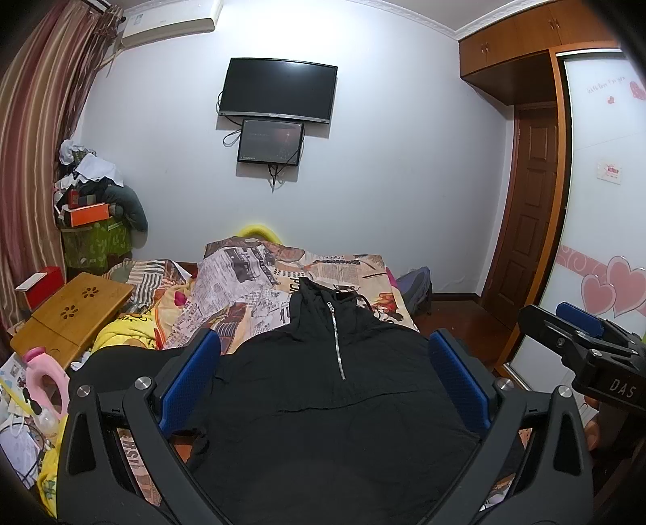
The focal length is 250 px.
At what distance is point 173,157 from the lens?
4.384ft

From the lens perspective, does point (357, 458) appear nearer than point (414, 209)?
Yes

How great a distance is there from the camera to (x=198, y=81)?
1.18 m

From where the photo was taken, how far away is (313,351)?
1.586 ft

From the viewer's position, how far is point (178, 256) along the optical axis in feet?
5.21

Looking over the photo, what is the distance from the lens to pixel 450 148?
5.373ft

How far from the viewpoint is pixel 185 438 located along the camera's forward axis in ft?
0.93

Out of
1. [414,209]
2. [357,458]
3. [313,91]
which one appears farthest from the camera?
[414,209]

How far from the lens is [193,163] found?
138.6 centimetres

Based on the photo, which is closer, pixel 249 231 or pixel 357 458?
pixel 357 458

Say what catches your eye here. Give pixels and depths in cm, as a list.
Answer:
- smaller dark monitor [271,141]: 137.6 cm
- black flat-screen television [279,90]: 126.4 cm

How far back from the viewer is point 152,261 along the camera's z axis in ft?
3.24

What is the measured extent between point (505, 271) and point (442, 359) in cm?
232.5

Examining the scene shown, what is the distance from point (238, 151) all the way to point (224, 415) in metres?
1.45

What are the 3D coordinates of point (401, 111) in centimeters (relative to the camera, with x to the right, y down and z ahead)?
(55.8, -106.9, 148.6)

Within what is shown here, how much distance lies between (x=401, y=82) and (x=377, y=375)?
1.86 meters

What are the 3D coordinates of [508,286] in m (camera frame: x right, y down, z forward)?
(1.630, 0.227, 1.744)

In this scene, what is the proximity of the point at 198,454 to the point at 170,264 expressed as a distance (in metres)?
0.96
